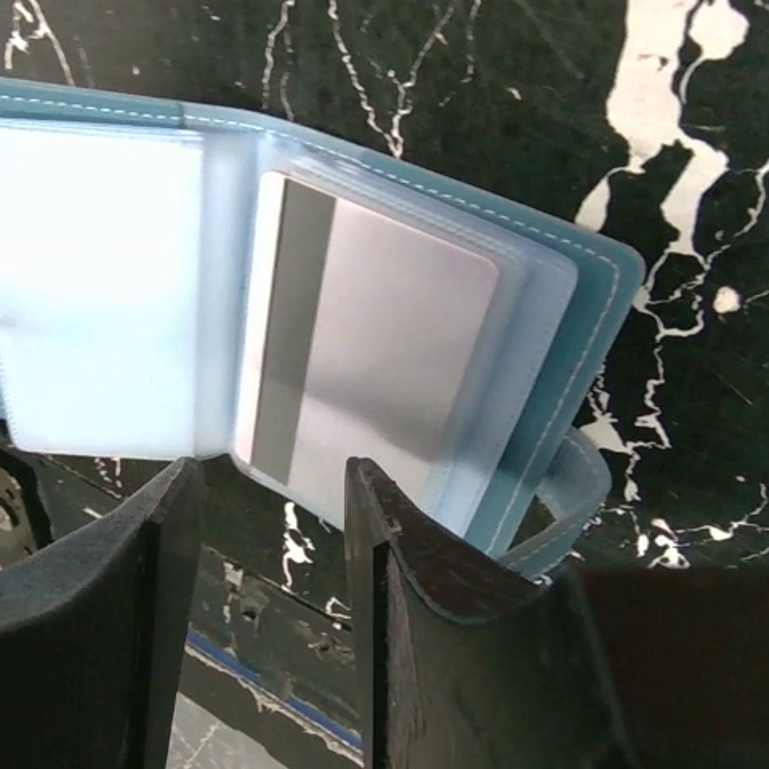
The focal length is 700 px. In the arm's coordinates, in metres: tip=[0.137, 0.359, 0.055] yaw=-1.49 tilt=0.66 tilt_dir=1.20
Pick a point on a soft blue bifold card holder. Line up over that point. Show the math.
Soft blue bifold card holder: pixel (74, 273)
Where the gripper would land: (337, 411)
Offset right in the picture ≈ -0.057 m
Offset up in the picture ≈ 0.031 m
Picture right, in the arm's axes = (cos(yaw), sin(yaw)) = (cos(-1.49), sin(-1.49)) = (0.081, -0.997)
Picture up, in the arm's axes = (-sin(yaw), cos(yaw)) = (0.997, 0.081)
Move = offset right × picture right + offset up × picture up = -0.057 × (0.081, -0.997) + 0.031 × (0.997, 0.081) = (0.026, 0.059) m
New position = tip + move = (0.137, 0.359) + (0.026, 0.059) = (0.163, 0.418) m
Length of the move = √(0.026² + 0.059²) = 0.064 m
Lined up already (within 0.02 m)? 0.064 ≥ 0.02, so no
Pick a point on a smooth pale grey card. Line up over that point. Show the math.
Smooth pale grey card: pixel (378, 369)
Where the gripper would land: (337, 411)
Offset right in the picture ≈ 0.010 m
Offset up in the picture ≈ 0.015 m
Picture right, in the arm's axes = (cos(yaw), sin(yaw)) = (cos(-1.49), sin(-1.49)) = (0.081, -0.997)
Picture up, in the arm's axes = (-sin(yaw), cos(yaw)) = (0.997, 0.081)
Move = offset right × picture right + offset up × picture up = 0.010 × (0.081, -0.997) + 0.015 × (0.997, 0.081) = (0.016, -0.009) m
New position = tip + move = (0.137, 0.359) + (0.016, -0.009) = (0.153, 0.350) m
Length of the move = √(0.016² + (-0.009)²) = 0.018 m
Lined up already (within 0.02 m)? 0.018 < 0.02, so yes
